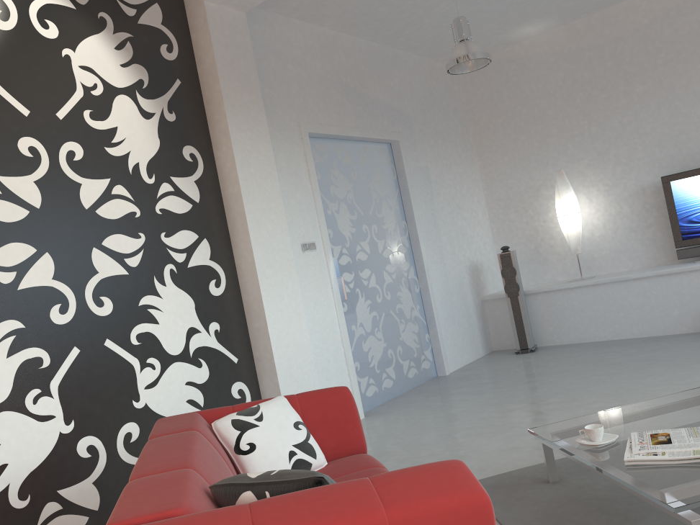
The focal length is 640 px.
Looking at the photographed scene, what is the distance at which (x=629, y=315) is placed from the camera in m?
6.52

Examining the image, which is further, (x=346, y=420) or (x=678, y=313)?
(x=678, y=313)

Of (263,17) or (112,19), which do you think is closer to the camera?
(112,19)

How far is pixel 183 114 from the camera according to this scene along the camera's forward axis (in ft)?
14.6

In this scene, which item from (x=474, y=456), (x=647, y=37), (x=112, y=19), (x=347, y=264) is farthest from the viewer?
(x=647, y=37)

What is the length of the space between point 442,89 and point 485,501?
663cm

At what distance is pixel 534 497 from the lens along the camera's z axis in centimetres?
300

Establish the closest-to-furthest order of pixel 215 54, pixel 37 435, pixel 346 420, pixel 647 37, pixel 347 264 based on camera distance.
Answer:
1. pixel 346 420
2. pixel 37 435
3. pixel 215 54
4. pixel 347 264
5. pixel 647 37

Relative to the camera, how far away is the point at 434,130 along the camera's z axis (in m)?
7.26

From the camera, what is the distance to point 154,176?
4.17m

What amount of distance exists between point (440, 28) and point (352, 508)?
19.4ft

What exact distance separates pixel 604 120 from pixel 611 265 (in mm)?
1613

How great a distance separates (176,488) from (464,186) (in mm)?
6341

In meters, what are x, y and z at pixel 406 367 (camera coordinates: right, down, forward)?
(0.55, 1.02, 6.20)

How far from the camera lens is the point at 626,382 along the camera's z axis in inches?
190

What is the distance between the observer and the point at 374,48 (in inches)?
258

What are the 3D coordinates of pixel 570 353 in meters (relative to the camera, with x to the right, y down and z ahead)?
(2.22, 0.91, 6.40)

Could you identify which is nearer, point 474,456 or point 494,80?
point 474,456

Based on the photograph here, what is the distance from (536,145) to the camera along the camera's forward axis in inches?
296

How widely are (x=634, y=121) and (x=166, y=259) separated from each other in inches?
207

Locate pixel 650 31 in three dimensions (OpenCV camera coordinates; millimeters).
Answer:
(3158, -2428, 6666)

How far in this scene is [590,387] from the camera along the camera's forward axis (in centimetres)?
487

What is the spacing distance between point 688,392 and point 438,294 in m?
3.62
